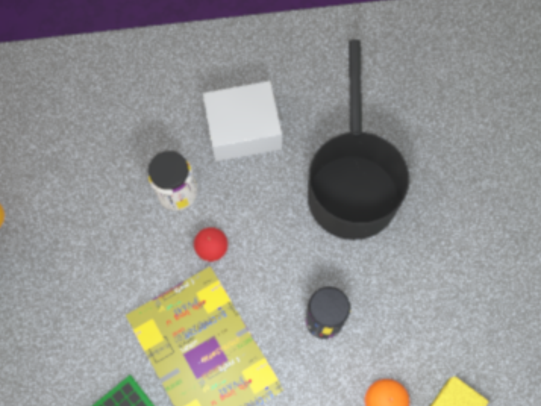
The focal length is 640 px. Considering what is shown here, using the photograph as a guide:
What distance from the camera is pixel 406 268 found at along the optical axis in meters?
1.13

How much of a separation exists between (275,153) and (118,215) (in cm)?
31.2

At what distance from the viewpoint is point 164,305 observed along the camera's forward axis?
1.10 m

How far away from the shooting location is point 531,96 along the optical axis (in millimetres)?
1247

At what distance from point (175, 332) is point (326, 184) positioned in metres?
0.38

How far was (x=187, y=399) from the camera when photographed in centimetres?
104.5

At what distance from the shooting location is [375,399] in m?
0.99

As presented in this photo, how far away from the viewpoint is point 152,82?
1.27 meters

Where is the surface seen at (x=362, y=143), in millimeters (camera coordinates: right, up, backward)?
(163, 105, -1151)

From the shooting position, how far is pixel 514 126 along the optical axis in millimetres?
1225

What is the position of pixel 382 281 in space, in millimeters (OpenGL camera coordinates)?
(196, -137, -1123)

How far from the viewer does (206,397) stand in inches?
41.18

